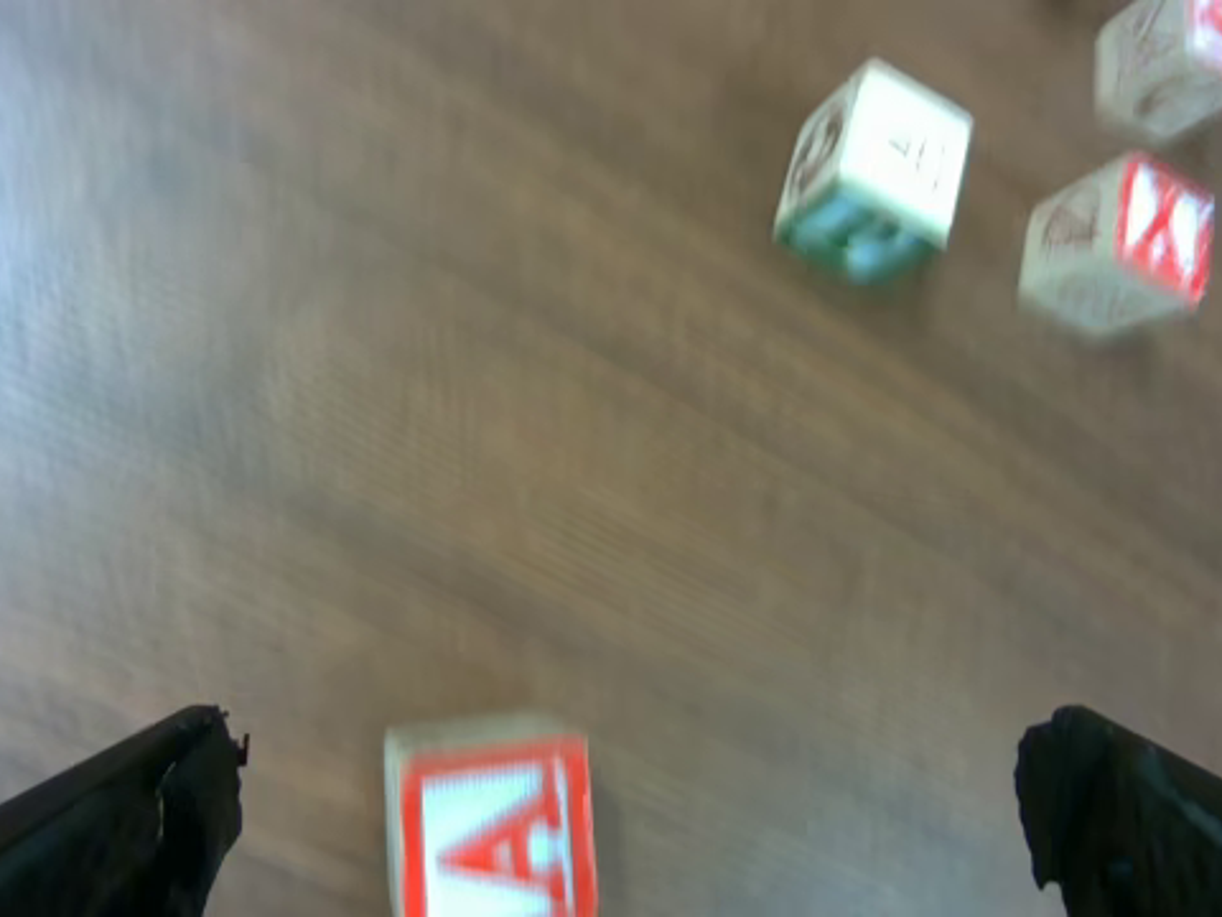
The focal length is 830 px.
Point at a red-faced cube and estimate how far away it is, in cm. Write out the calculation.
Pixel: (487, 793)
Endpoints: (390, 823), (588, 813)
Size in the image = √((588 - 390)² + (823 - 813)²) = 198 px
Physical size ≈ 3.0 cm
Depth = focal length · physical size / size in the image = 830 · 3.0 / 198 = 12.6 cm
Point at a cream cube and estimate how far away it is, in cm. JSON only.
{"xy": [1179, 47], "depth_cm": 22.6}
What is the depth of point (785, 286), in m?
0.20
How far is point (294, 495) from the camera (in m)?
0.15
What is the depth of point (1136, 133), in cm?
25.4
